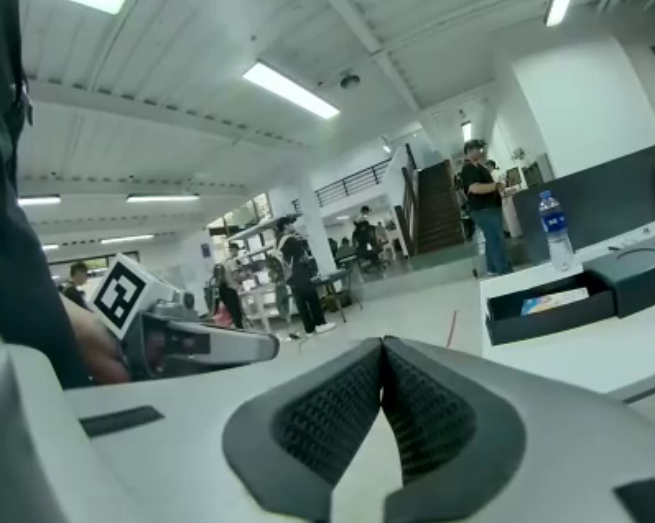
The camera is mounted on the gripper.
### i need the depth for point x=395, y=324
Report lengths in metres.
2.77 metres.

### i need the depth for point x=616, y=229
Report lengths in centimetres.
44 centimetres.

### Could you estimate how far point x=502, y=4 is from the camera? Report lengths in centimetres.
113 centimetres.

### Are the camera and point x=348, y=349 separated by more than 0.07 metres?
Yes.

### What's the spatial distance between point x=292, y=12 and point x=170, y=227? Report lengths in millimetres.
4227 millimetres.

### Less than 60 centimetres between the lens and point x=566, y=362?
Yes.

